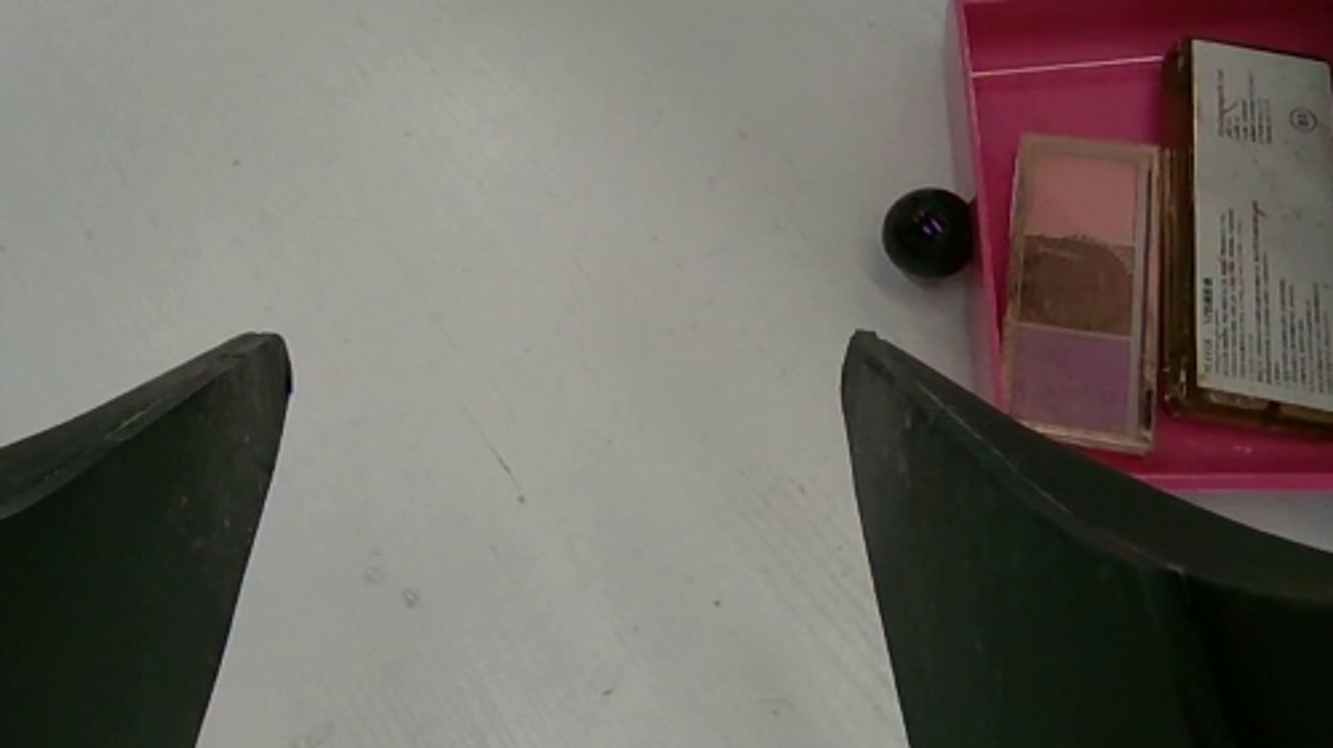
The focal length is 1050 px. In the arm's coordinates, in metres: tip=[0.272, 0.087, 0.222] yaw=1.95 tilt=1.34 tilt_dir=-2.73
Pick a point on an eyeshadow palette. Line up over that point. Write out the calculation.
Eyeshadow palette: pixel (1083, 207)
Spot straight below the gripper: (669, 580)
Gap right in the picture ≈ 0.141 m
Gap up in the picture ≈ 0.114 m
Picture right, in the arm's axes = (cos(yaw), sin(yaw)) = (cos(1.95), sin(1.95)) = (-0.370, 0.929)
Picture up, in the arm's axes = (-sin(yaw), cos(yaw)) = (-0.929, -0.370)
Move = gap right × picture right + gap up × picture up = 0.141 × (-0.370, 0.929) + 0.114 × (-0.929, -0.370) = (-0.158, 0.089) m
Goal = tip + move = (0.272, 0.087) + (-0.158, 0.089) = (0.114, 0.176) m
Length of the move = √((-0.158)² + 0.089²) = 0.181 m
Already lined up (within 0.02 m)? 0.181 ≥ 0.02, so no
